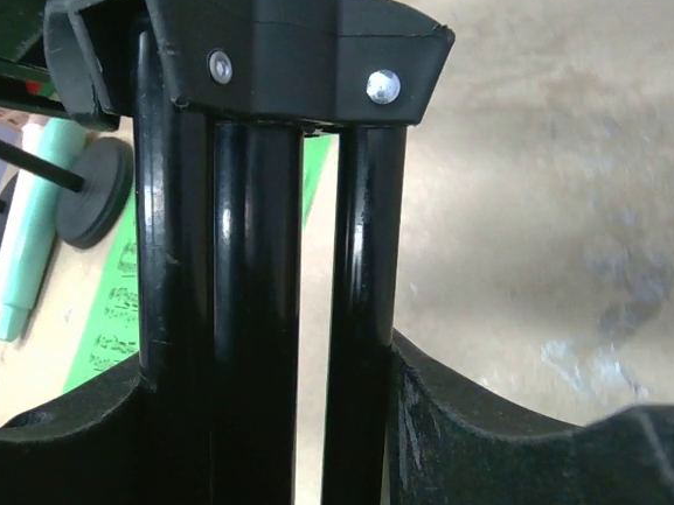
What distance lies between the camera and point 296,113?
9.0cm

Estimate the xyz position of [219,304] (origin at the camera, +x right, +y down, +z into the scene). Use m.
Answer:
(-0.023, 0.010, 0.096)

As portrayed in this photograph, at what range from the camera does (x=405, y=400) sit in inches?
3.66

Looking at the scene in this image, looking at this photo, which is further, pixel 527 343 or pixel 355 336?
pixel 527 343

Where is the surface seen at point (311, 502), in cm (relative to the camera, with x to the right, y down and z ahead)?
(-1.3, 12.1, 24.0)

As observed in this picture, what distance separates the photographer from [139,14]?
0.264 feet

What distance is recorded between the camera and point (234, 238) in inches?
3.73

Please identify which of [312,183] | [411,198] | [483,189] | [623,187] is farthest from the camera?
[312,183]

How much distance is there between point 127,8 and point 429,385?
0.267 ft

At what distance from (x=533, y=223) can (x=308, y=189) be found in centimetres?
13.4

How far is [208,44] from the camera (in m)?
0.078

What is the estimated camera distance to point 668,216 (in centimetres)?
19.9

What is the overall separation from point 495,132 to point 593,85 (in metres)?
0.043

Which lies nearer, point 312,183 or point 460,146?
point 460,146

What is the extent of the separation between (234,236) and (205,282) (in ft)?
0.037

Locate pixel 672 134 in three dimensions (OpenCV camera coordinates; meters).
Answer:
(0.127, -0.045, 0.207)

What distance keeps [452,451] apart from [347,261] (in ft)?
0.156

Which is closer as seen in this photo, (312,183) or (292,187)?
(292,187)

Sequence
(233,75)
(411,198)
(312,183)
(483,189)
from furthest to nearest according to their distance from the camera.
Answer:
(312,183) > (411,198) > (483,189) > (233,75)

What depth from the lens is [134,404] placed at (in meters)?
0.082

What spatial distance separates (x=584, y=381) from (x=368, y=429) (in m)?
0.121

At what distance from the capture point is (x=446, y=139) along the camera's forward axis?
0.266 m

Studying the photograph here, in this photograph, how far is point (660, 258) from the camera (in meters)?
0.195
